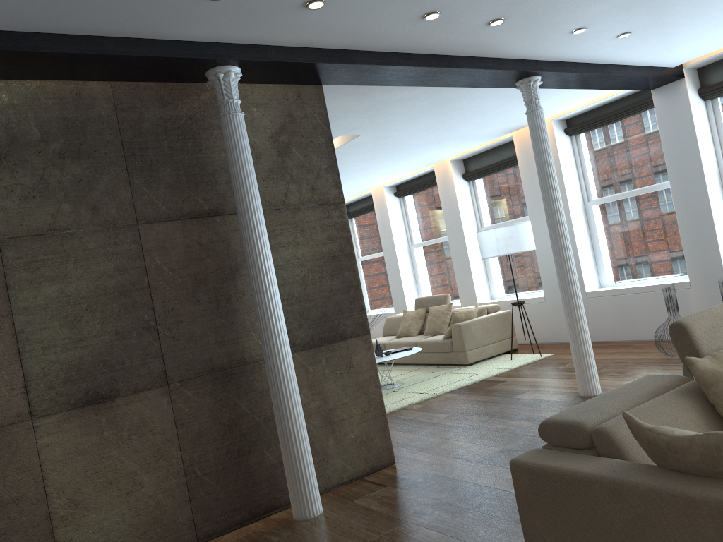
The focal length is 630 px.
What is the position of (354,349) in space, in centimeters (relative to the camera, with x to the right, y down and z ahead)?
(-5, 58, 461)

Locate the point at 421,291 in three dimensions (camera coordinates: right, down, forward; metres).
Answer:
(1.12, 0.37, 11.59)

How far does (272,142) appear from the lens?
4.43 m

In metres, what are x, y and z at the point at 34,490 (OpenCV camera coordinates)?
(-1.77, 1.19, 3.39)

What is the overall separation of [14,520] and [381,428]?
7.88ft

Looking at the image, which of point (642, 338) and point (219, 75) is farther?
point (642, 338)

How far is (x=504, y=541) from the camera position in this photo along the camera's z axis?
3.10 metres

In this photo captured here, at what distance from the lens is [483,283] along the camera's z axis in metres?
10.1

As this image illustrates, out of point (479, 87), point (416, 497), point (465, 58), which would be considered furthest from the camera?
point (479, 87)

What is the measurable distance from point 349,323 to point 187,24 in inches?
89.1

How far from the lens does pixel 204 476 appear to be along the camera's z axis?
3.90 m

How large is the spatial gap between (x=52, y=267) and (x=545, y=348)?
21.9 feet

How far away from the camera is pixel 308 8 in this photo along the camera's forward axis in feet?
11.8

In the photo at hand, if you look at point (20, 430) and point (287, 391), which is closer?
point (20, 430)

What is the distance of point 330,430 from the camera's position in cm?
442

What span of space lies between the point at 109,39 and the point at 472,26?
239cm

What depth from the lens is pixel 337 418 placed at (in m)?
4.46

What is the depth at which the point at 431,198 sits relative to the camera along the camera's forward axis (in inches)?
435

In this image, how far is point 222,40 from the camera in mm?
3807

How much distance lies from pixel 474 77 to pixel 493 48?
363 millimetres

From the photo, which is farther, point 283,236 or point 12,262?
point 283,236

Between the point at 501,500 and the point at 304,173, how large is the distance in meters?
2.55

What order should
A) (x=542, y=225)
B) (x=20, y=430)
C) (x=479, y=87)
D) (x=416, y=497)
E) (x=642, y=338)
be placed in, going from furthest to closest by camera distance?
(x=542, y=225) → (x=642, y=338) → (x=479, y=87) → (x=416, y=497) → (x=20, y=430)
